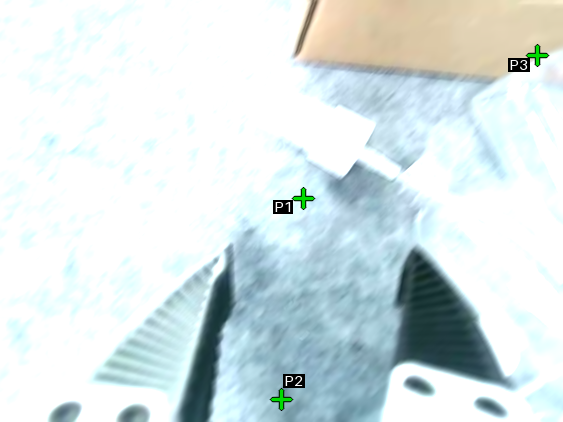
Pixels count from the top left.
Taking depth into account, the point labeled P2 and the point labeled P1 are 7 centimeters apart.
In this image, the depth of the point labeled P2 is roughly 14 centimeters.
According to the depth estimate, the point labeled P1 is 15 centimeters from the camera.
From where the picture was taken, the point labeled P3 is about 15 centimeters away.
